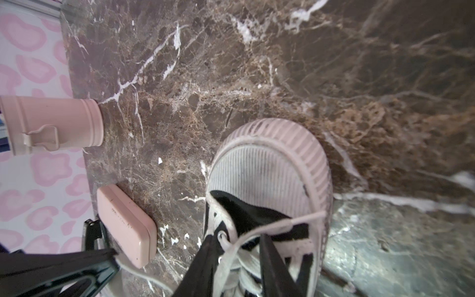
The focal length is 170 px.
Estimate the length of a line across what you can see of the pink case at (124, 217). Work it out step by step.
Real span: about 16.0 cm
Edge pixels: (102, 186), (153, 257)
Apparent span = sqrt((153 - 102)^2 + (257 - 186)^2) = 87 px
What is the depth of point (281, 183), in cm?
9.0
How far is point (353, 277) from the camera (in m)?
0.113
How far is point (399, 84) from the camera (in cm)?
8.7
